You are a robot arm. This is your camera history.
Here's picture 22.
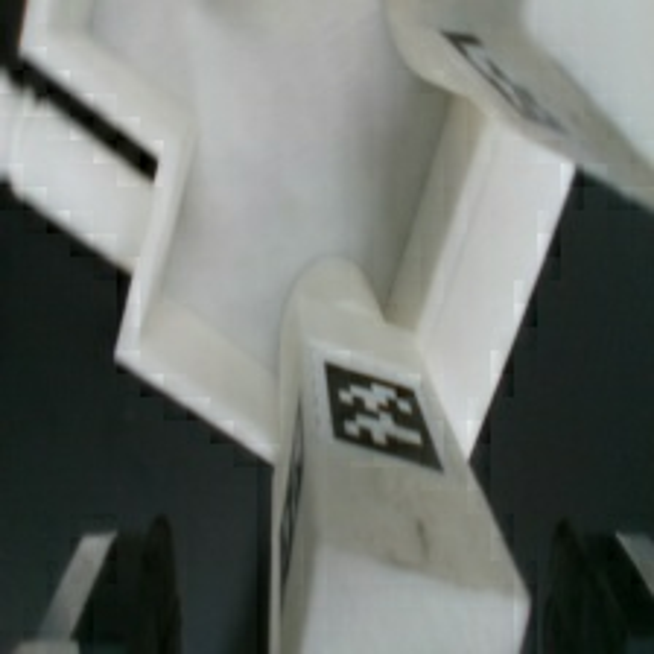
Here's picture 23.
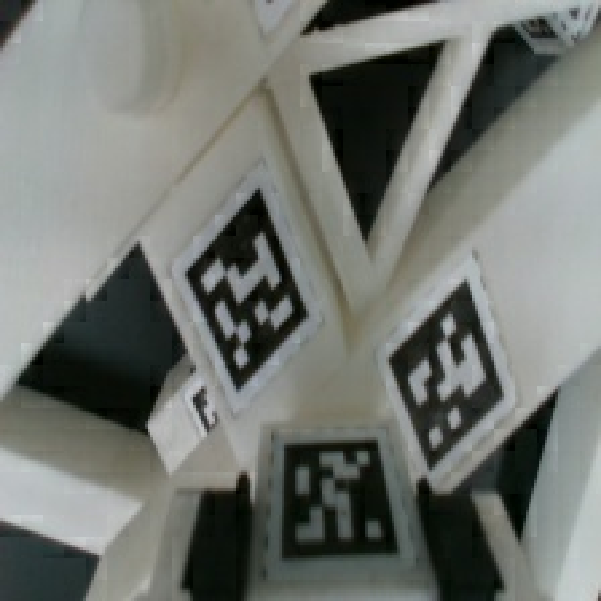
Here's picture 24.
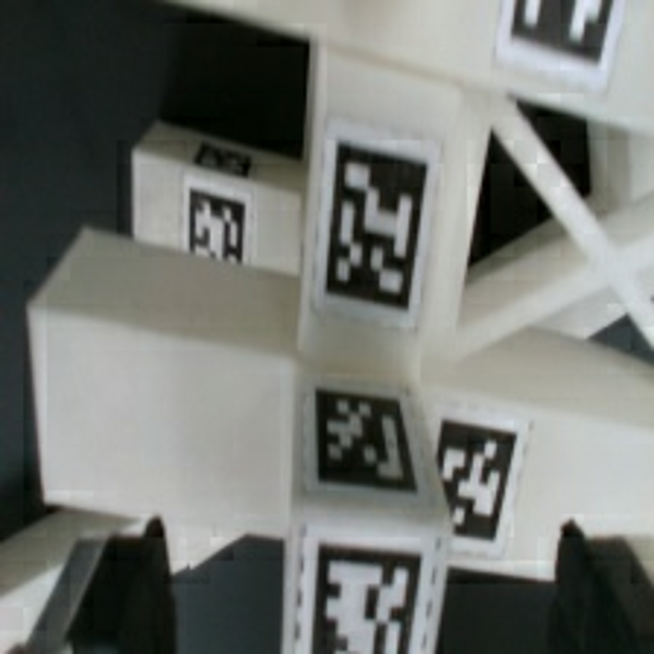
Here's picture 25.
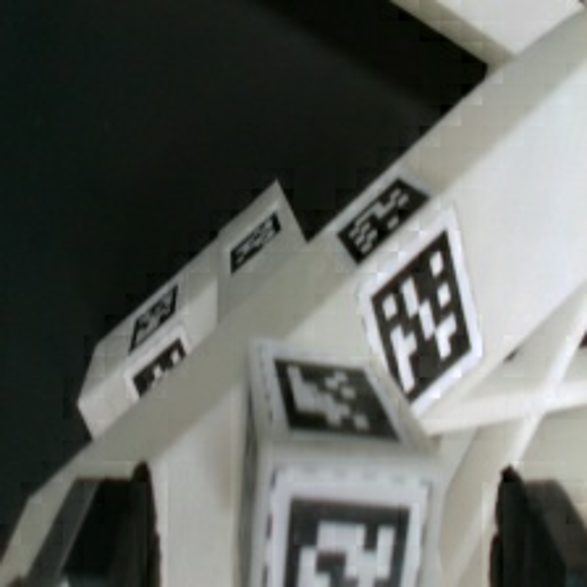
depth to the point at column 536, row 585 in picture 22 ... 176 mm
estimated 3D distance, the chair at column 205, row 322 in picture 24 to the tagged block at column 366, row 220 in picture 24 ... 40 mm
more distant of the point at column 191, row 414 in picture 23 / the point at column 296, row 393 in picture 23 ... the point at column 191, row 414 in picture 23
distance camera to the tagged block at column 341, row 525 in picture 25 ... 61 mm
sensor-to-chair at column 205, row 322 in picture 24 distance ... 109 mm
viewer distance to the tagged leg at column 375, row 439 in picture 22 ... 80 mm
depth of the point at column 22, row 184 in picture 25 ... 170 mm
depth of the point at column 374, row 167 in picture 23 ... 189 mm
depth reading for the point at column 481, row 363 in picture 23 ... 100 mm
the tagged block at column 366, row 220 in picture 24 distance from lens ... 102 mm
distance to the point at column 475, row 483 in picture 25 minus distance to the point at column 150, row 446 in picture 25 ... 29 mm
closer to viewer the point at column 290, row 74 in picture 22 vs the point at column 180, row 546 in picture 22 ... the point at column 290, row 74 in picture 22
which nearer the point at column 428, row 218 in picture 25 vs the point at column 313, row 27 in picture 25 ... the point at column 428, row 218 in picture 25
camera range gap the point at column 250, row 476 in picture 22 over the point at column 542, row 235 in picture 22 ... 37 mm
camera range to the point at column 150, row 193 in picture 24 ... 166 mm
